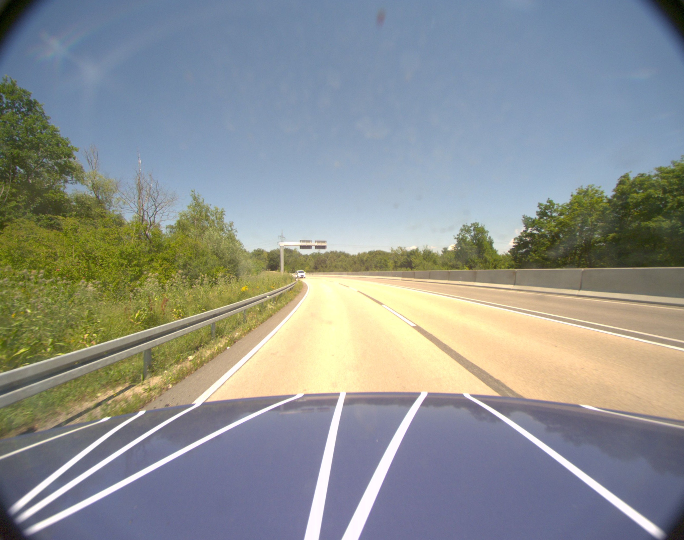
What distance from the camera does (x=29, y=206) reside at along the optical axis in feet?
45.8

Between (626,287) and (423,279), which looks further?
(423,279)

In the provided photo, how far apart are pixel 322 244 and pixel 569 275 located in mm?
45965

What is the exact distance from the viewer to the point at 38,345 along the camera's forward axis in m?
4.35

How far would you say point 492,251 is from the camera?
1258 inches

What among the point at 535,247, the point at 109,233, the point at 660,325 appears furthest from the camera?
the point at 535,247

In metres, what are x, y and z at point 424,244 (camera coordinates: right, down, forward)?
(15.40, -5.36, 45.71)

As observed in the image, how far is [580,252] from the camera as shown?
22144 millimetres

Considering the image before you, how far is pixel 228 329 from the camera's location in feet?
23.2

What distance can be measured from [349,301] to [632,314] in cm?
996

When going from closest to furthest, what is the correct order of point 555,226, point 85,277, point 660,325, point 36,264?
point 660,325 < point 36,264 < point 85,277 < point 555,226

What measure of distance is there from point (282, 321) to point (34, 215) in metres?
18.3

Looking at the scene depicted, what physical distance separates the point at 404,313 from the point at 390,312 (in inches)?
23.6

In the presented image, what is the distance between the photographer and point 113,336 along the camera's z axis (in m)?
4.97

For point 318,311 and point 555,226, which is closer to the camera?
point 318,311

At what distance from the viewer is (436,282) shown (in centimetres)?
2239

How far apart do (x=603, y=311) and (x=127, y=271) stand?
846 inches

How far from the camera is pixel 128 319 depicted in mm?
5597

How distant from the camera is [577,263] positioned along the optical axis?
72.4 feet

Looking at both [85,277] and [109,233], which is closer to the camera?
[85,277]

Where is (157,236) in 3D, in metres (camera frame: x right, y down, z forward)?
(-14.78, -2.89, 19.15)

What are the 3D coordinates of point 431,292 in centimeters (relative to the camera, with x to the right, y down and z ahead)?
(559, 124, 1528)

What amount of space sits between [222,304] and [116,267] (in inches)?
254
